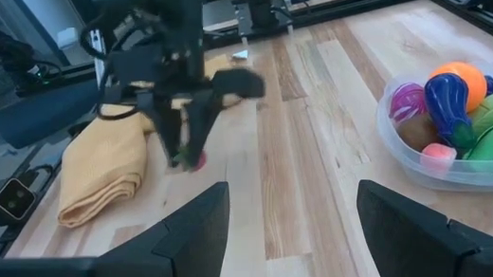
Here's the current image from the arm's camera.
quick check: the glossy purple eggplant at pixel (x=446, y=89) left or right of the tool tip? right
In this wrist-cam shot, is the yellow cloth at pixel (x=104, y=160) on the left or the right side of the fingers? left
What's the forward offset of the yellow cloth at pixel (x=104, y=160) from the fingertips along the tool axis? ~30.6 centimetres
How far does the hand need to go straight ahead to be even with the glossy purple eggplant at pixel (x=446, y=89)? ~18.4 centimetres
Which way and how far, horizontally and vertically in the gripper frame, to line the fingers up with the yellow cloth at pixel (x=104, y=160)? left 24.1 centimetres, then down 12.8 centimetres
